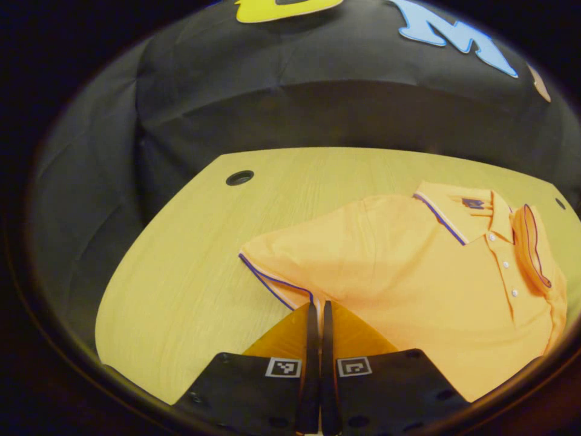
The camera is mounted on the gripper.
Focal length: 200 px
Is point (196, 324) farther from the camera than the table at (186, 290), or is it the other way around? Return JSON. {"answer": "table at (186, 290)"}
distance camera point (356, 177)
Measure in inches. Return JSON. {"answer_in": 12.6}
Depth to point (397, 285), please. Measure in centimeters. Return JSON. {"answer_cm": 15.5}
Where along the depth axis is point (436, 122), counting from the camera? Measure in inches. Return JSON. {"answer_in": 11.9}
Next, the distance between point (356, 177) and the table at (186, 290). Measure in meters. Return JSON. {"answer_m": 0.329}
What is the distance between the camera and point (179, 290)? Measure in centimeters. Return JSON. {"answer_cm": 20.0}
